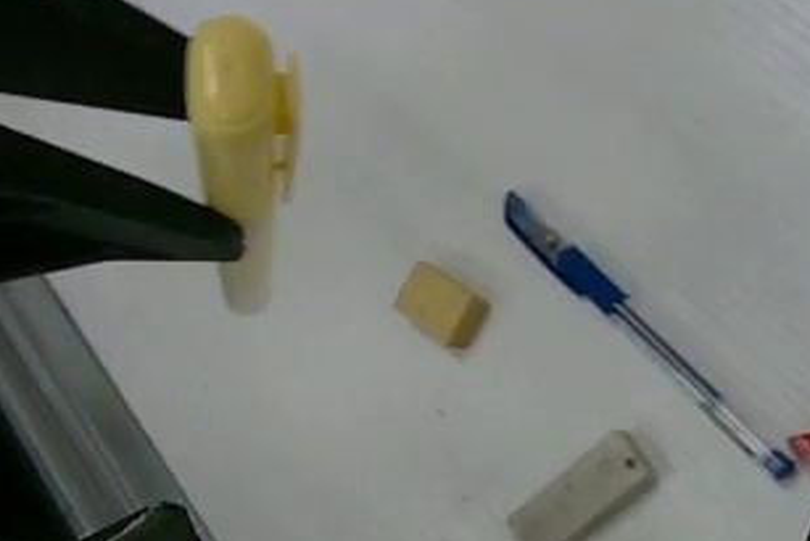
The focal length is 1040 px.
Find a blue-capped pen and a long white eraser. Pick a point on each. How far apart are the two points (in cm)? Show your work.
Blue-capped pen: at (576, 270), depth ~ 37.4 cm
Long white eraser: at (613, 473), depth ~ 35.2 cm
Difference across the image ~ 7.2 cm
Depth difference = 37.4 - 35.2 = 2.2 cm
Distance = sqrt(difference across the image**2 + depth difference**2) = sqrt(7.2**2 + 2.2**2) = 7.5 cm
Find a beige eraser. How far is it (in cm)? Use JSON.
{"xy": [436, 302], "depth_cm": 40.0}
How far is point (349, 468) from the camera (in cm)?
42.6
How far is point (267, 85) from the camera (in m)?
0.172
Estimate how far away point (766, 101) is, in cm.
35.1
